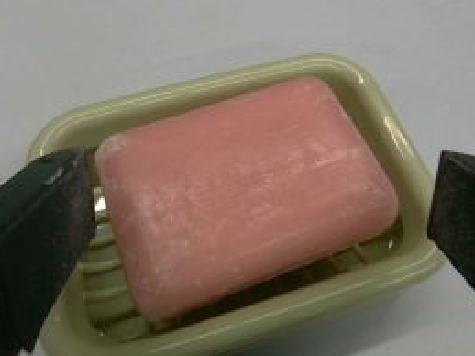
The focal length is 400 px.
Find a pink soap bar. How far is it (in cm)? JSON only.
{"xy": [246, 186], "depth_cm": 10.8}
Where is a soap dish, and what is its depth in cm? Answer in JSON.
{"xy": [96, 333], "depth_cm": 11.3}
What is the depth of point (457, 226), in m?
0.084
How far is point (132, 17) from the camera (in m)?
0.199
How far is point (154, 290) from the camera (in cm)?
9.9
